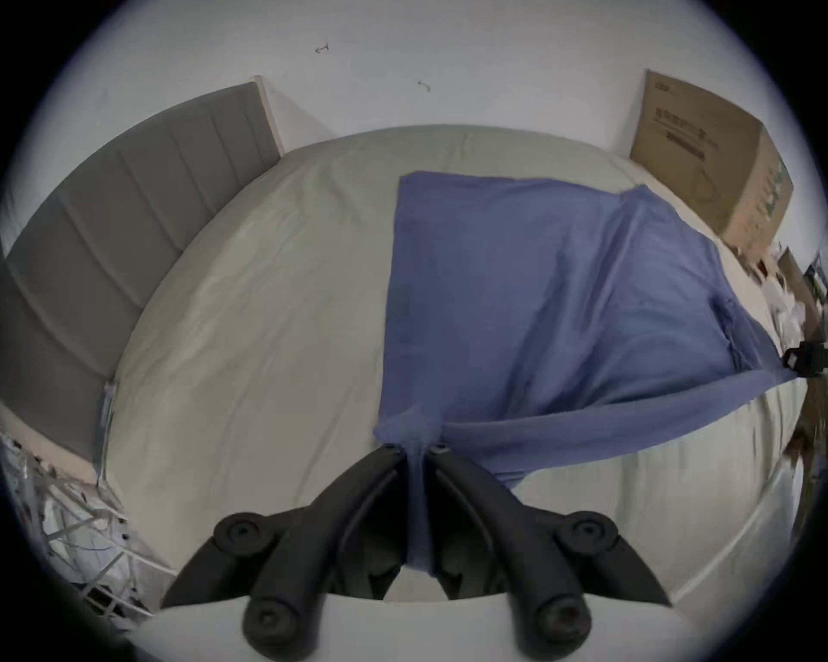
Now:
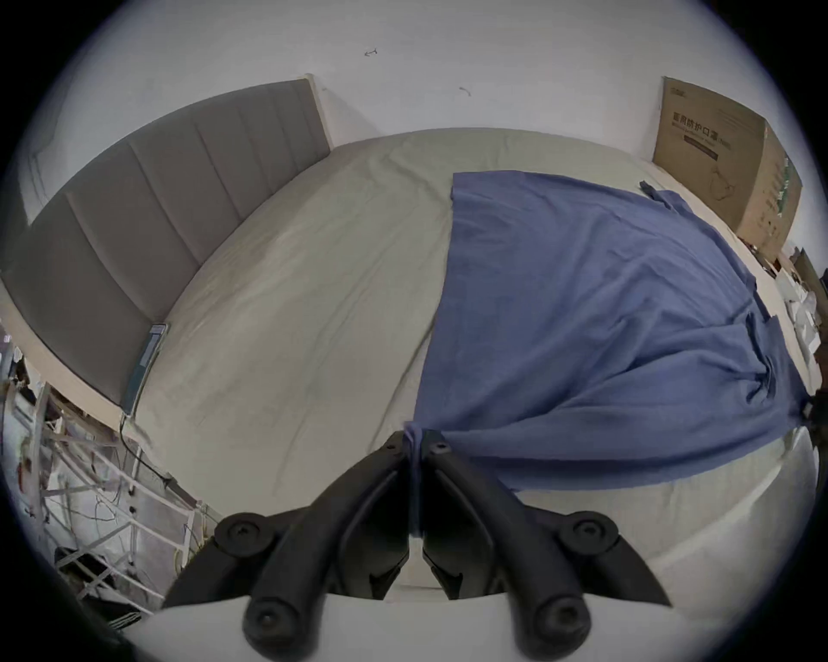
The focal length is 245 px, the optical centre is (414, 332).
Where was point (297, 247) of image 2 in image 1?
[216, 300]
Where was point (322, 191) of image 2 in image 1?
[253, 216]
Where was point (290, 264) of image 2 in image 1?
[207, 325]
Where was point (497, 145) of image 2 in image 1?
[452, 144]
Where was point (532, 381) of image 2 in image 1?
hidden
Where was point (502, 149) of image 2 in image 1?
[457, 149]
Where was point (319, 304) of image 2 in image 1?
[227, 386]
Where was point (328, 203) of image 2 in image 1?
[254, 235]
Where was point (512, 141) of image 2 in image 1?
[471, 138]
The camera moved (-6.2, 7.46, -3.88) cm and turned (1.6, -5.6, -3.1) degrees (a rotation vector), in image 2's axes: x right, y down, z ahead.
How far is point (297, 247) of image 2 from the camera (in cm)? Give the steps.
In image 1: (216, 300)
Lens distortion: too large to triangulate
Depth by eye ≈ 31.1 cm
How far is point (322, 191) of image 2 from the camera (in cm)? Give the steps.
In image 1: (253, 216)
Lens distortion: too large to triangulate
Depth by eye ≈ 44.0 cm
